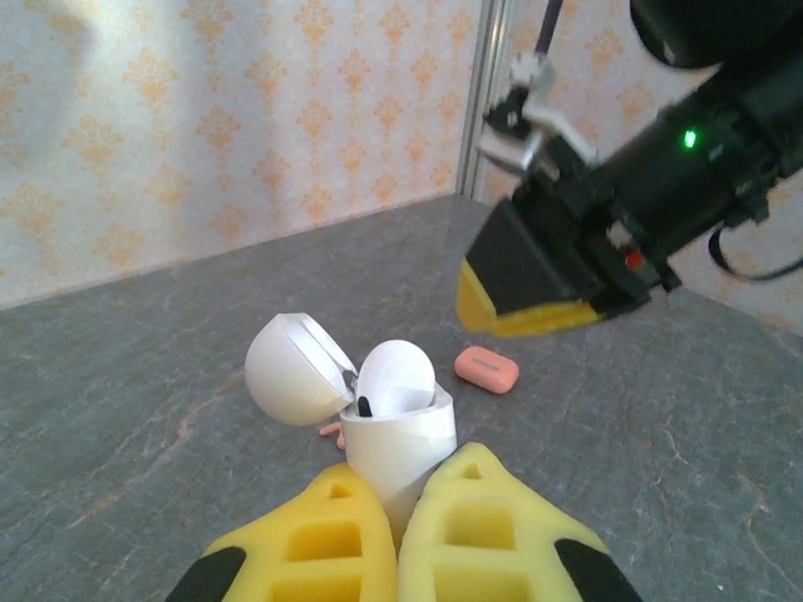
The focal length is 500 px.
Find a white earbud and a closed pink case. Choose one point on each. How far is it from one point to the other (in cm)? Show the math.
White earbud: at (398, 374), depth ≈ 9.1 cm
Closed pink case: at (488, 369), depth ≈ 47.2 cm
Gap across the image ≈ 10.2 cm
Depth gap = 47.2 − 9.1 = 38.1 cm
Straight-line distance = √(gap across the image² + depth gap²) = √(10.2² + 38.1²) = 39.4 cm
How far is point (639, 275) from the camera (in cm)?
21.6
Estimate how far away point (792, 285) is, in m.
0.644
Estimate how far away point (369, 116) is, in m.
0.763
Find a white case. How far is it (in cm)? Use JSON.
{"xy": [399, 439], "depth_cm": 8.1}
